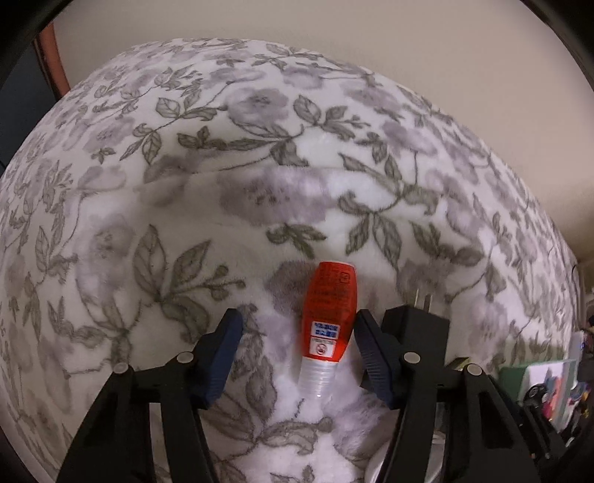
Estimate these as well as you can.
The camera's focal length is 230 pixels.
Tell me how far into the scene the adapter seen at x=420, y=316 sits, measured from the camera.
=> 10.9 centimetres
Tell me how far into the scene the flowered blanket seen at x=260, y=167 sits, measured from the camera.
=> 14.8 centimetres
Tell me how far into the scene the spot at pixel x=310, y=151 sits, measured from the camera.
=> 16.7 centimetres
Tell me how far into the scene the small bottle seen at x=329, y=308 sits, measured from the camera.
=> 11.2 centimetres
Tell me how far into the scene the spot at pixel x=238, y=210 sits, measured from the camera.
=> 14.1 centimetres
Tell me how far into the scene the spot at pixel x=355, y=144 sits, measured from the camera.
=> 17.6 centimetres
